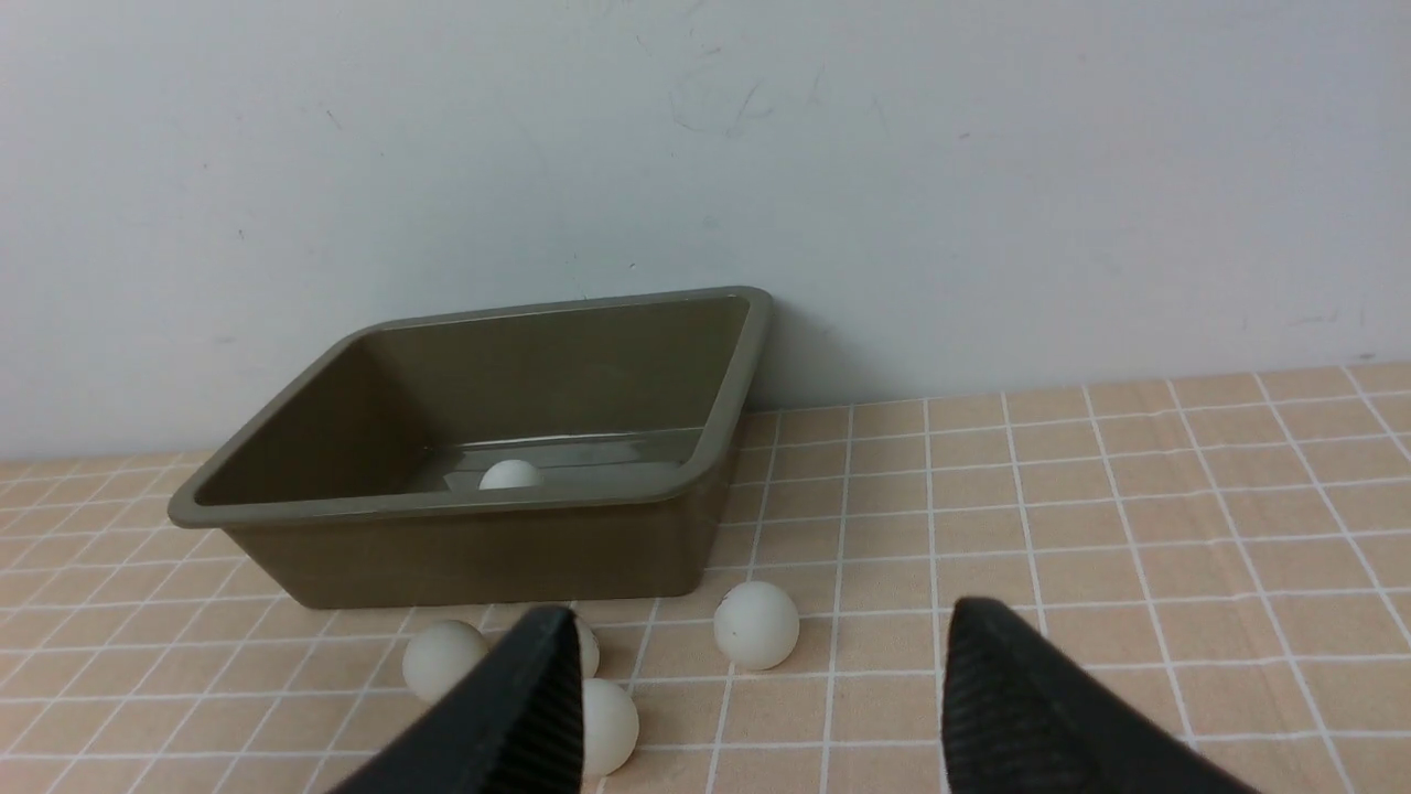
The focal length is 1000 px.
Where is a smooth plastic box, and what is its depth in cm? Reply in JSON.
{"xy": [585, 387], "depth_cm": 67.3}
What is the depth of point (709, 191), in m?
0.610
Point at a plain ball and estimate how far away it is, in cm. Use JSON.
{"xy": [756, 613], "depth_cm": 45.0}
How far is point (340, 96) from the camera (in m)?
0.621
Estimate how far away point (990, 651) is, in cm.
9.9
